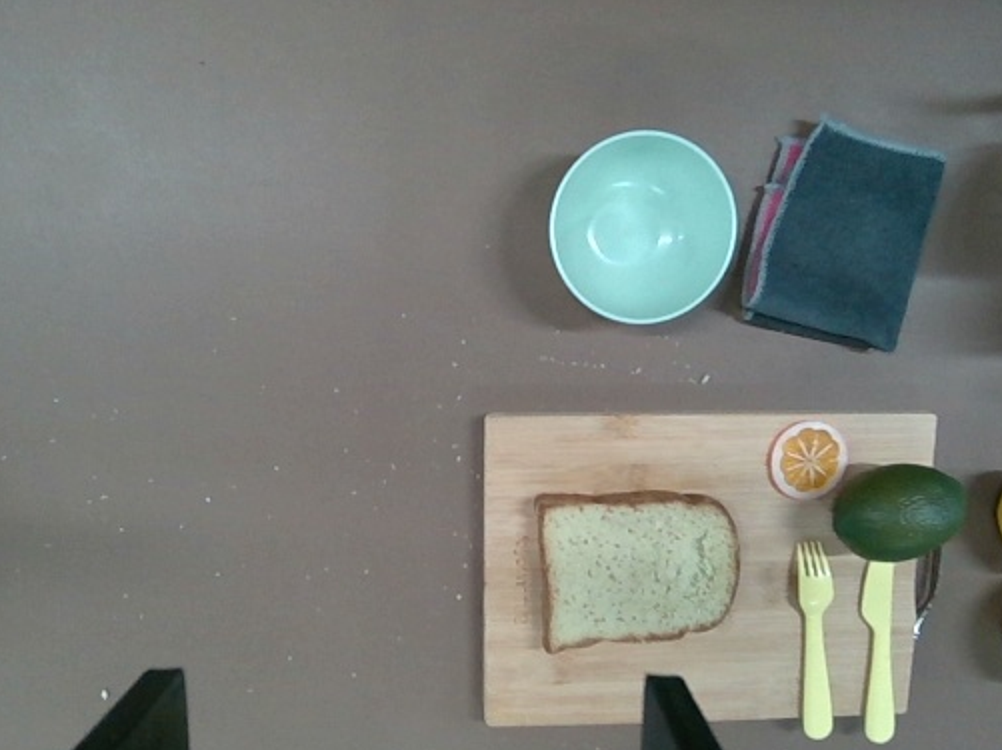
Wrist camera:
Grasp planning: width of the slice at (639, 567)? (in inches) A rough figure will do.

roughly 6 inches

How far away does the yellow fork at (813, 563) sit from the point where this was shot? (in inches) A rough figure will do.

Approximately 22 inches.

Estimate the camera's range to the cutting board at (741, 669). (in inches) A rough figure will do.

I'd estimate 23 inches.

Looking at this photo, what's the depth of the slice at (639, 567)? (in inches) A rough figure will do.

Close to 22 inches.

